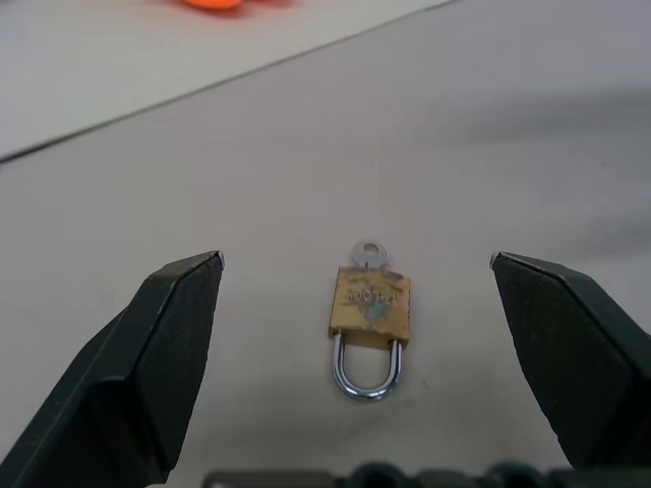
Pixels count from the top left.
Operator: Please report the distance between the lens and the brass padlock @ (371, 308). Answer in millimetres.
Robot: about 122 millimetres
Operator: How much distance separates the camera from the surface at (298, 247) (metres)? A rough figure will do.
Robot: about 0.15 metres
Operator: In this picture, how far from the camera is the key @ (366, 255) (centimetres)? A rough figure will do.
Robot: about 14 centimetres
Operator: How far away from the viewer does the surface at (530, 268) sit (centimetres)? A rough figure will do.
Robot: about 9 centimetres
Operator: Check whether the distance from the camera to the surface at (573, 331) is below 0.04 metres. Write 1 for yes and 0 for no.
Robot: 0
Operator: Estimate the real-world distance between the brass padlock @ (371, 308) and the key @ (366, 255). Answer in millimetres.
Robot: about 27 millimetres
